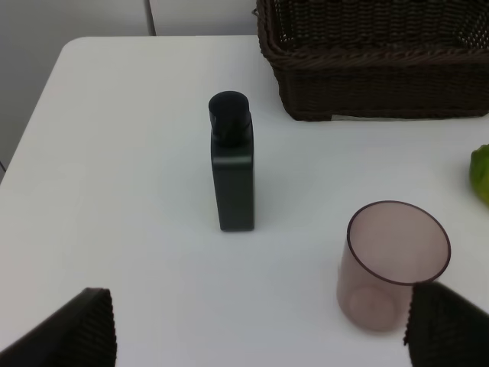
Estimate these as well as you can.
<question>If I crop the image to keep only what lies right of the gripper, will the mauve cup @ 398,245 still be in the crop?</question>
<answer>Yes.</answer>
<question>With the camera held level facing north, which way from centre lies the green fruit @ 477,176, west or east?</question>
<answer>East.</answer>
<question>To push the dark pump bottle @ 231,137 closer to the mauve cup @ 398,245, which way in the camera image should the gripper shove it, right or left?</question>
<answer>Right.</answer>
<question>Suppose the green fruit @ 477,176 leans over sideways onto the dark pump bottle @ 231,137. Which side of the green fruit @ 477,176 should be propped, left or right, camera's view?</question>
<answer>Left.</answer>
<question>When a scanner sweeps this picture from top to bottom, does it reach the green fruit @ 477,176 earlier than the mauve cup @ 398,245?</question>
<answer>Yes.</answer>
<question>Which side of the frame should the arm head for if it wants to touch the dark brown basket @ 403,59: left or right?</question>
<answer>Right.</answer>
